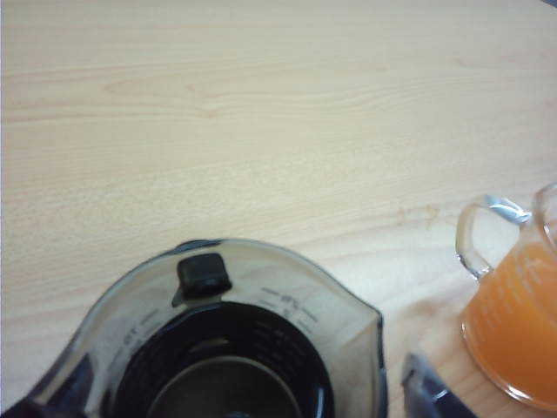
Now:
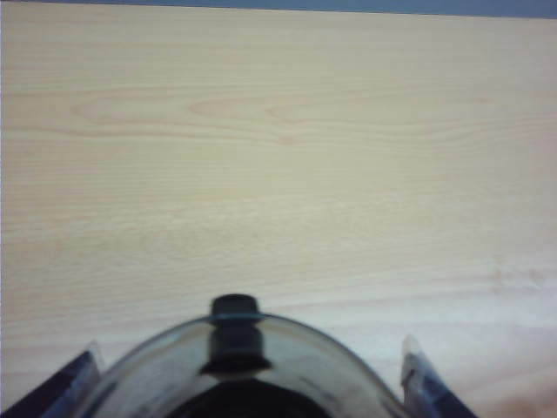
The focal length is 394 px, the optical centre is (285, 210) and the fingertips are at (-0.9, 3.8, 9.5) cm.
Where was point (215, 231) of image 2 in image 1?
[149, 201]
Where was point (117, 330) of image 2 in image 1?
[65, 298]
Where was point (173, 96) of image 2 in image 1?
[91, 77]
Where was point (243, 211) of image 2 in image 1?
[174, 180]
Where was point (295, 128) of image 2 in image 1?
[216, 102]
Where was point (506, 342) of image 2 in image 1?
[409, 262]
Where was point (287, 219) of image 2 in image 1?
[218, 184]
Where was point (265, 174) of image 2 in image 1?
[192, 146]
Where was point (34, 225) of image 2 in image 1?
out of view
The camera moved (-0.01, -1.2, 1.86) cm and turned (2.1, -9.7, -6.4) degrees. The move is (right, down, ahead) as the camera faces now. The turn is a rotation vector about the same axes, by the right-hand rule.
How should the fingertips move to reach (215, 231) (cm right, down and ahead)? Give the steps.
Same point in image 1: (149, 201)
Lens distortion: small
Without the rotation = (149, 201) rotated by (-2.1, 9.7, 6.4) degrees = (221, 205)
Parallax in y = 205 - 231 = -26 px
Pixels from centre = 205 - 210 = -5 px
Depth = (focal length * move down - pixels from centre * move ahead) / parallax = (394 * (-1.2) - (-5) * 1.86) / (-26) = (-472.8 - (-9.3)) / (-26) = -463.5 / (-26) = 17.8 cm
Right of the camera = (x - centre x) * depth / focal length = (215 - 285) * 17.8 / 394 = -3.2 cm
Down from the camera = (y - centre y) * depth / focal length = (231 - 210) * 17.8 / 394 = 0.9 cm
From the fingertips = (right, down, depth) - fingertips = (-3.2, 0.9, 17.8) - (-0.9, 3.8, 9.5) = (-2.3, -2.9, 8.3) cm
Between the fingers? no
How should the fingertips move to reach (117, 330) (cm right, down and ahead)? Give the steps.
Same point in image 1: (65, 298)
Lens distortion: small
Without the rotation = (65, 298) rotated by (-2.1, 9.7, 6.4) degrees = (136, 286)
Parallax in y = 286 - 330 = -44 px
Pixels from centre = 286 - 210 = 76 px
Depth = (focal length * move down - pixels from centre * move ahead) / parallax = (394 * (-1.2) - 76 * 1.86) / (-44) = (-472.8 - 141.36) / (-44) = -614.16 / (-44) = 14.0 cm
Right of the camera = (x - centre x) * depth / focal length = (117 - 285) * 14.0 / 394 = -6.0 cm
Down from the camera = (y - centre y) * depth / focal length = (330 - 210) * 14.0 / 394 = 4.3 cm
From the fingertips = (right, down, depth) - fingertips = (-6.0, 4.3, 14.0) - (-0.9, 3.8, 9.5) = (-5.1, 0.5, 4.5) cm
Between the fingers? no
